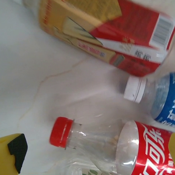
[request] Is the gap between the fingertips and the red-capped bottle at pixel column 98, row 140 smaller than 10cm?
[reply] Yes
